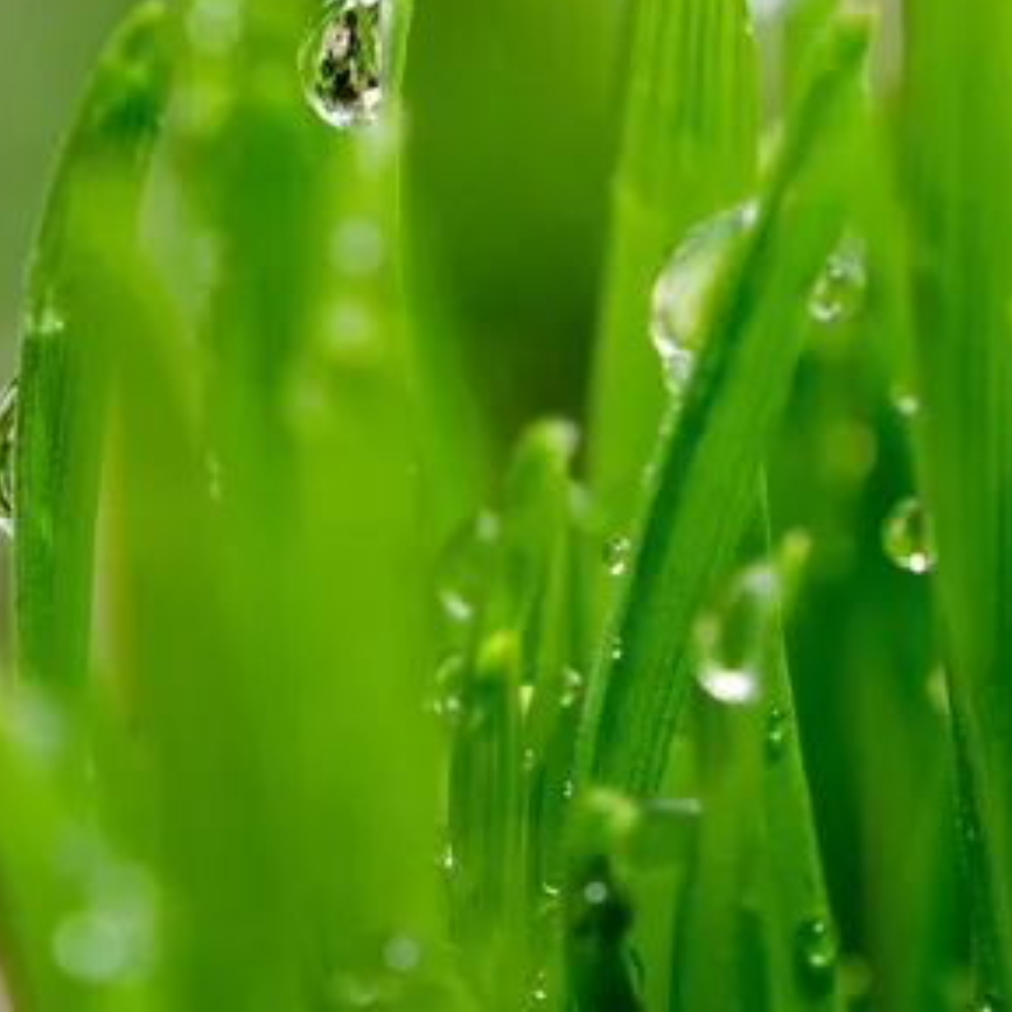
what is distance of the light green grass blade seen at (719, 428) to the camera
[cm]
about 8.3 cm
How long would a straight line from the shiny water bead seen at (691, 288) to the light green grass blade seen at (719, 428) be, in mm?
about 13 mm
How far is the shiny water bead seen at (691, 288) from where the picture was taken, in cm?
about 9.5 cm
